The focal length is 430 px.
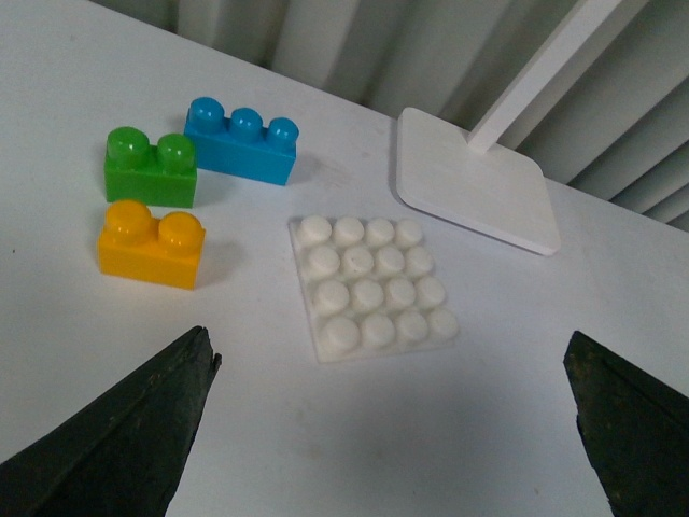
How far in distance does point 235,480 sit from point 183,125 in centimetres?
31.4

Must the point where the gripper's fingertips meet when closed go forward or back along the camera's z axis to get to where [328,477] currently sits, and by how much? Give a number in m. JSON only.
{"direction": "forward", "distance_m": 0.181}

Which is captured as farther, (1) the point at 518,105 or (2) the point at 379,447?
(1) the point at 518,105

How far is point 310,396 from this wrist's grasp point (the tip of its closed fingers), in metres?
0.223

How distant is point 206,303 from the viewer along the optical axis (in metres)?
0.317

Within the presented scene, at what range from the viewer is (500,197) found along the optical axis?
1.693 ft

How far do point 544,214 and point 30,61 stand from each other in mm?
564

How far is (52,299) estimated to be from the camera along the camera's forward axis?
27.8 cm

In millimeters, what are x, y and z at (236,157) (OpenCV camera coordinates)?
(-93, -93, 374)

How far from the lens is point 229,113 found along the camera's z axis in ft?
1.451

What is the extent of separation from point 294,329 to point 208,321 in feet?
0.212

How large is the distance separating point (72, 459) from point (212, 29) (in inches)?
22.32

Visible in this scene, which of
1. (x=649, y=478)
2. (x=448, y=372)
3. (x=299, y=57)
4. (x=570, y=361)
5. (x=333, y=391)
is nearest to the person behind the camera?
(x=649, y=478)

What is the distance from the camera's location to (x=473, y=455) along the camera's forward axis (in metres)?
0.334

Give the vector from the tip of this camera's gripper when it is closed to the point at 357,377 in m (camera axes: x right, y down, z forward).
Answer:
(0.001, 0.068, 0.230)

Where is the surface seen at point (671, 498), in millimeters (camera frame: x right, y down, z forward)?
(55, 39, 72)

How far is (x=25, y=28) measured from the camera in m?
0.401

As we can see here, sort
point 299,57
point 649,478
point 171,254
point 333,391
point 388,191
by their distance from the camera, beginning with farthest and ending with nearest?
point 299,57
point 388,191
point 333,391
point 171,254
point 649,478

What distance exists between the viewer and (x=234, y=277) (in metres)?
0.337

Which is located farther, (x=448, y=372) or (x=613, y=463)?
(x=448, y=372)

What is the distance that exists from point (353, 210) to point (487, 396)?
212mm

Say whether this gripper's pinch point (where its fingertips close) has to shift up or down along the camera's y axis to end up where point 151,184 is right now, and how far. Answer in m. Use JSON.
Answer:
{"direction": "up", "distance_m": 0.079}

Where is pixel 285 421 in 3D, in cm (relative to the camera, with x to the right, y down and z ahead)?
(-3.9, 10.7, 29.2)

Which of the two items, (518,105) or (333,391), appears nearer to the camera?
(333,391)

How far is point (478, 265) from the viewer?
0.462 meters

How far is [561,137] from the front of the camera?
2.027 ft

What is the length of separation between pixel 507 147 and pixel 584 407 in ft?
1.942
